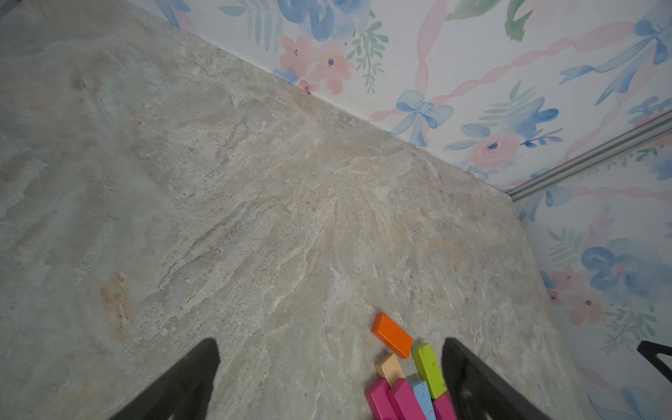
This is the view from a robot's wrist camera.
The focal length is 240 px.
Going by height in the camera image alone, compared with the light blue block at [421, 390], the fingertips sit higher.
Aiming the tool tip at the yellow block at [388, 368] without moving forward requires 7.7 cm to the right and 22.6 cm down.
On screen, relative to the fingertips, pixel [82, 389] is lower.
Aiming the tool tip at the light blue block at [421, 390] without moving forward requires 12.6 cm to the right and 26.4 cm down.
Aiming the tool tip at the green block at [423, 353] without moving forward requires 13.9 cm to the right and 24.5 cm down.
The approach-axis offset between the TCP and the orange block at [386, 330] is 16.7 cm.
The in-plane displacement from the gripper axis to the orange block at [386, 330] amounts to 7.9 cm to the right and 20.1 cm down.
